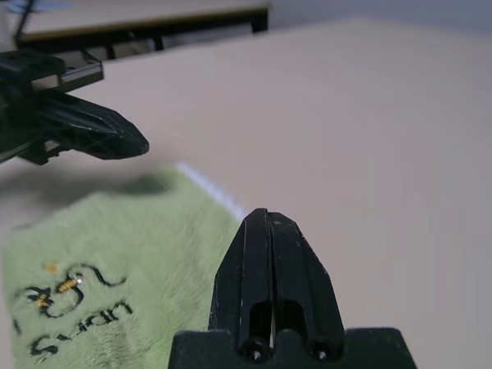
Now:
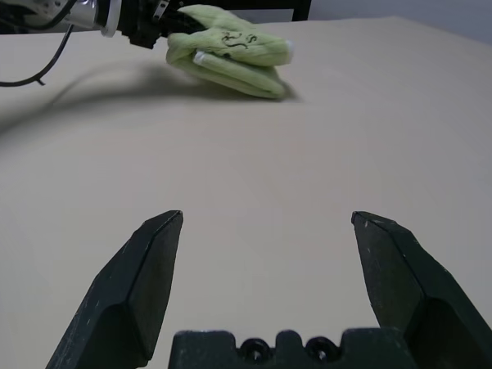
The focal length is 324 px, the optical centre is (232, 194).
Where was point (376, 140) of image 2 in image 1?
[386, 148]
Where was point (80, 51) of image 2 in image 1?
hidden
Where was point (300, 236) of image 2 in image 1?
hidden
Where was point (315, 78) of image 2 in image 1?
[291, 85]
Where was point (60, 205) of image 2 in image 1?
out of view
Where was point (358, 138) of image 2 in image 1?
[364, 150]
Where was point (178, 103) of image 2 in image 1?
hidden
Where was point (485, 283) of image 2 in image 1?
out of view
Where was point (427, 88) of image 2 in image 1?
[419, 74]
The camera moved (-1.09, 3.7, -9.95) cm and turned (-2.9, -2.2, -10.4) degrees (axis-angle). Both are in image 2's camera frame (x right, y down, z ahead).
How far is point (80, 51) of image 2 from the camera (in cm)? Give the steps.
Same point in image 1: hidden, so can't triangulate
Estimated depth ~ 53.4 cm
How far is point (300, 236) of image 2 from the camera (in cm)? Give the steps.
Same point in image 1: hidden, so can't triangulate
Estimated depth ~ 27.2 cm
